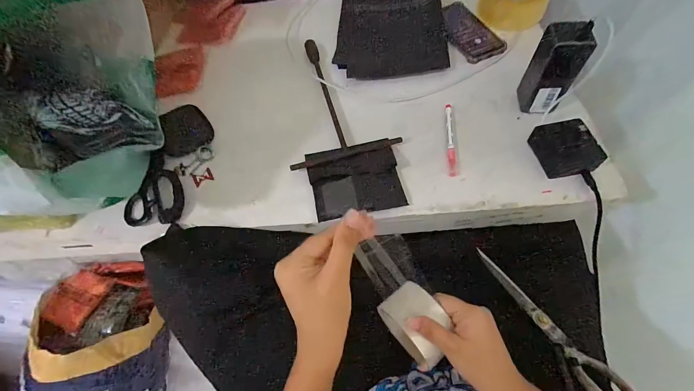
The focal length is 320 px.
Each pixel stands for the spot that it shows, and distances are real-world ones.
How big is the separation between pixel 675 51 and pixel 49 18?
0.979 metres

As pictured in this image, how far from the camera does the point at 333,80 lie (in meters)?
0.604

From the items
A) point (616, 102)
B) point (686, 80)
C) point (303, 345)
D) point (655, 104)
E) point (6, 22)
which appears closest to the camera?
point (303, 345)

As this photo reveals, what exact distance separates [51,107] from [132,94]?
100 millimetres

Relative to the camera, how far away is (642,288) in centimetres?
59.1

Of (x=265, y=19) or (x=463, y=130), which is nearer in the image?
(x=463, y=130)

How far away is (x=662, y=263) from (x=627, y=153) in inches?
8.17

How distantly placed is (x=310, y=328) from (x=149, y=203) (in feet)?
1.238

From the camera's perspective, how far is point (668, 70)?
1.766ft

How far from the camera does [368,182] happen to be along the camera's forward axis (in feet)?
1.578

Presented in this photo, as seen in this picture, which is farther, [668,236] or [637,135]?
[637,135]

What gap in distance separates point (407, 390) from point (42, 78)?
63.2cm

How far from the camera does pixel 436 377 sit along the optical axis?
1.315 ft

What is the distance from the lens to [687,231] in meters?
0.496

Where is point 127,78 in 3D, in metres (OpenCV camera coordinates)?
(-0.336, -0.179, 0.495)

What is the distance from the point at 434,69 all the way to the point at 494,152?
202 mm

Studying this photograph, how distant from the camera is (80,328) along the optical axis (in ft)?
2.313

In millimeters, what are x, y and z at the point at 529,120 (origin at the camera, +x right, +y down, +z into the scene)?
(295, -121, 523)

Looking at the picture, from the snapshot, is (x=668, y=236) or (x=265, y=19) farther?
(x=265, y=19)

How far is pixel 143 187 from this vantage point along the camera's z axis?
1.676 feet

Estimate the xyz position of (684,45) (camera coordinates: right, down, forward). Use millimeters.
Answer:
(538, -239, 515)

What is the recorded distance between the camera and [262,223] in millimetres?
472

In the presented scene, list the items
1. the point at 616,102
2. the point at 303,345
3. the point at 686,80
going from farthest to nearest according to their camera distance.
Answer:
the point at 616,102 → the point at 686,80 → the point at 303,345
